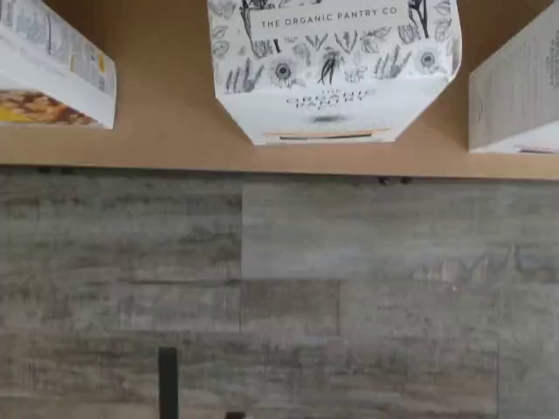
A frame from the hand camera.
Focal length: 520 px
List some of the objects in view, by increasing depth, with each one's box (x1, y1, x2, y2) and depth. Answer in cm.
1. white cardboard box: [208, 0, 462, 145]; 26.2 cm
2. white cardboard box: [470, 2, 559, 154]; 33.6 cm
3. white cardboard box: [0, 0, 117, 128]; 33.7 cm

